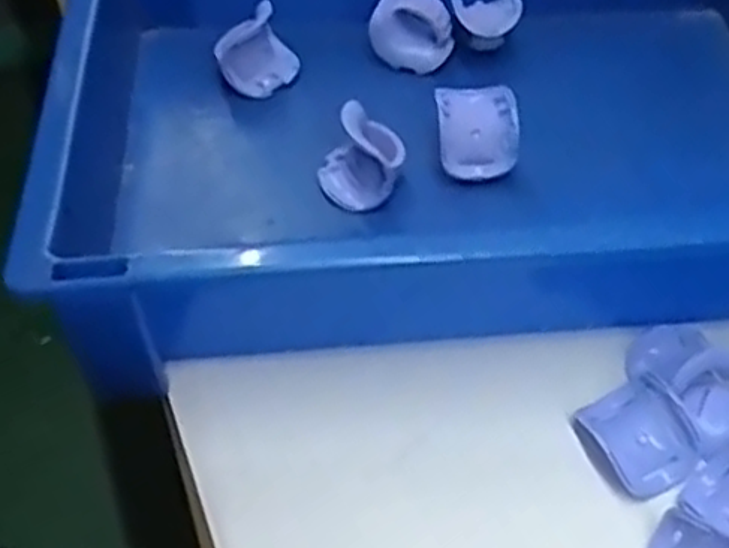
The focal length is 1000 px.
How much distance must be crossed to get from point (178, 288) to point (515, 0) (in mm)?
210

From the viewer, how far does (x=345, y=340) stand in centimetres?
35.7

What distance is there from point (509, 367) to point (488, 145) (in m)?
0.090

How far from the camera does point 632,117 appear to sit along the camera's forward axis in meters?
0.426

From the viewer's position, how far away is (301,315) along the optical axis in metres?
0.346

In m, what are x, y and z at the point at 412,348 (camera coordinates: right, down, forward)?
(0.017, 0.026, 0.358)

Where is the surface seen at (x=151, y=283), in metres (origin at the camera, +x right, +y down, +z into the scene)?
(-0.064, 0.003, 0.306)

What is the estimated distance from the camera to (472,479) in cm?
35.2

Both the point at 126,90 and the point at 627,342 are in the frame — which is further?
the point at 126,90

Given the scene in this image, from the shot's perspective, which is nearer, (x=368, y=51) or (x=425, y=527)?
(x=425, y=527)

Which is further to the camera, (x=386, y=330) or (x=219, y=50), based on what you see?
(x=219, y=50)

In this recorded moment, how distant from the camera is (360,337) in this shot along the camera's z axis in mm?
356

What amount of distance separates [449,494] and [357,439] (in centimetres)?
3.8

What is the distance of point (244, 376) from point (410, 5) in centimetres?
18.0

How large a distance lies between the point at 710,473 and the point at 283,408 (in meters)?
0.147

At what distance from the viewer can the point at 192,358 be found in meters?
0.352

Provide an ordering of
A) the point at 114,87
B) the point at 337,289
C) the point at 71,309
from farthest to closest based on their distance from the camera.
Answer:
the point at 114,87, the point at 337,289, the point at 71,309

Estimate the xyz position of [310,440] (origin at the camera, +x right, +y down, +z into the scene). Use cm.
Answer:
(-1.9, 5.8, 35.5)

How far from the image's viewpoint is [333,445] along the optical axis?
35.5cm

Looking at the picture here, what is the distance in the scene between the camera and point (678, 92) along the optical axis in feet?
1.428

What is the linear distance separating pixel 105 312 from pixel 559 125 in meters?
0.210

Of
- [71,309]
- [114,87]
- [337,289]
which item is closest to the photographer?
[71,309]

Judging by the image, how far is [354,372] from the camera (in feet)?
1.175
